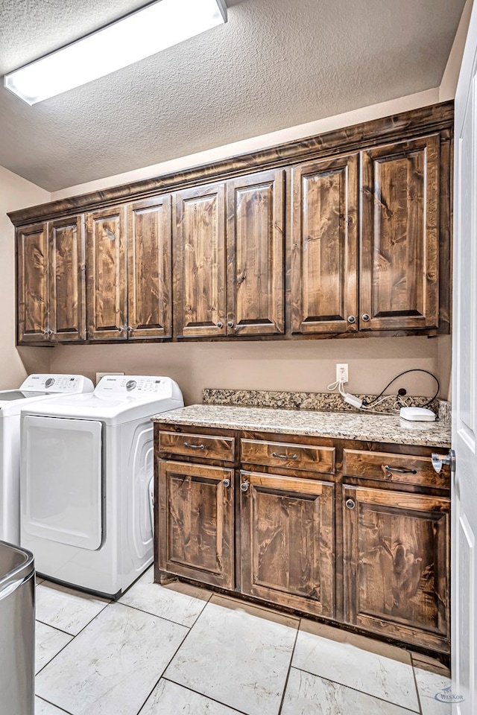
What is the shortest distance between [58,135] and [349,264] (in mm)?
2032

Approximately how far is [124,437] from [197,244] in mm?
1198

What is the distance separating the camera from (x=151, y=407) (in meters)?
2.13

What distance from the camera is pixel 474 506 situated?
82 centimetres

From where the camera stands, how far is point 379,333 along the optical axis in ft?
5.80

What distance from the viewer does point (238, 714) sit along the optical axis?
1.26m

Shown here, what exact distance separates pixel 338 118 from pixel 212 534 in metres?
2.48

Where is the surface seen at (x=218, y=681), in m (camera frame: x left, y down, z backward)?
(0.08, 1.26, -1.39)

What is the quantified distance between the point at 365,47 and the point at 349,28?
0.44 ft

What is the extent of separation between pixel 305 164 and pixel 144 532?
226 cm

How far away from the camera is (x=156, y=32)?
1.55 metres

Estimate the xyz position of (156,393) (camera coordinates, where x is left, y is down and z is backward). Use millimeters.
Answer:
(543, 240, -2373)

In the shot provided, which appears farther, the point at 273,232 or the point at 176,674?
the point at 273,232

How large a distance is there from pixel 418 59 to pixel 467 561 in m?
2.15

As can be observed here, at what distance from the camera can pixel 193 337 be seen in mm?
2188

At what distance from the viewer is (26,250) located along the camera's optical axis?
109 inches

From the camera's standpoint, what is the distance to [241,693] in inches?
52.8

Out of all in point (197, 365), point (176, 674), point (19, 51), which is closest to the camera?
point (176, 674)

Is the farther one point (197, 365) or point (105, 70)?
point (197, 365)

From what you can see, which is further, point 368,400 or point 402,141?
point 368,400

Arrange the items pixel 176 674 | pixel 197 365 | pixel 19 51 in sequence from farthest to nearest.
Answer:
1. pixel 197 365
2. pixel 19 51
3. pixel 176 674

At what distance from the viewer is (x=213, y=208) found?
212cm

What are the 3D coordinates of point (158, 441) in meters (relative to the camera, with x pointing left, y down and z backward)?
(0.44, 0.46, -1.95)
